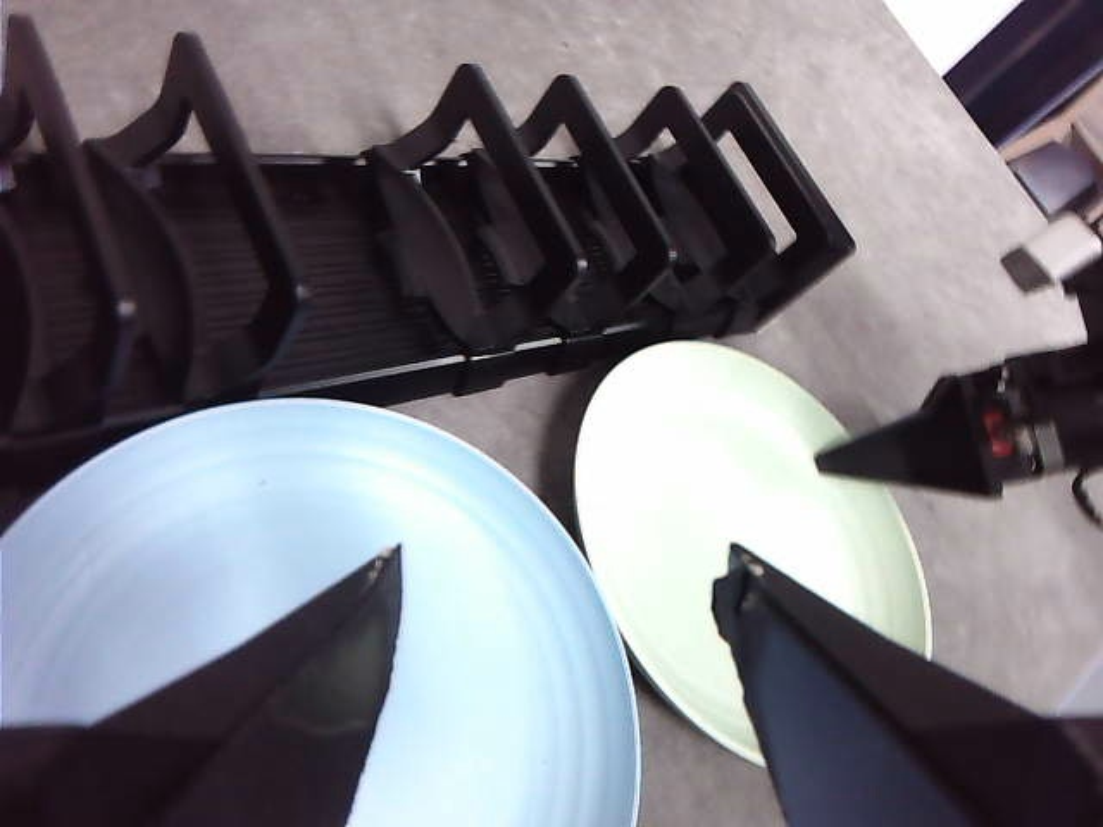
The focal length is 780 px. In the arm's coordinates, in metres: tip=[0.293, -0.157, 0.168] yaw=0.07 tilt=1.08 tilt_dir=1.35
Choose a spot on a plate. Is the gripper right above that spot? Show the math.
Plate: at (224, 516)
Where the gripper would land: (324, 799)
Gap right in the image ≈ -0.050 m
Gap up in the image ≈ 0.080 m
Image right, in the arm's axes = (cos(yaw), sin(yaw)) = (cos(0.07), sin(0.07)) = (0.998, 0.070)
Image up, in the arm's axes = (-sin(yaw), cos(yaw)) = (-0.070, 0.998)
Move = gap right · image right + gap up · image up = -0.050 · (0.998, 0.070) + 0.080 · (-0.070, 0.998) = (-0.056, 0.076) m
New position = tip + move = (0.293, -0.157) + (-0.056, 0.076) = (0.237, -0.081) m
Length of the move = √((-0.056)² + 0.076²) = 0.094 m
Lined up (within 0.02 m)? 0.094 ≥ 0.02, so no
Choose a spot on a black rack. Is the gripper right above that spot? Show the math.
Black rack: at (388, 274)
Where the gripper would land: (324, 799)
Gap right in the image ≈ -0.015 m (as if seen from straight overhead; perspective puts the point's pixel right of the landing spot)
Gap up in the image ≈ 0.202 m
Image right, in the arm's axes = (cos(yaw), sin(yaw)) = (cos(0.07), sin(0.07)) = (0.998, 0.070)
Image up, in the arm's axes = (-sin(yaw), cos(yaw)) = (-0.070, 0.998)
Move = gap right · image right + gap up · image up = -0.015 · (0.998, 0.070) + 0.202 · (-0.070, 0.998) = (-0.029, 0.201) m
New position = tip + move = (0.293, -0.157) + (-0.029, 0.201) = (0.264, 0.044) m
Length of the move = √((-0.029)² + 0.201²) = 0.203 m
Lined up (within 0.02 m)? 0.203 ≥ 0.02, so no
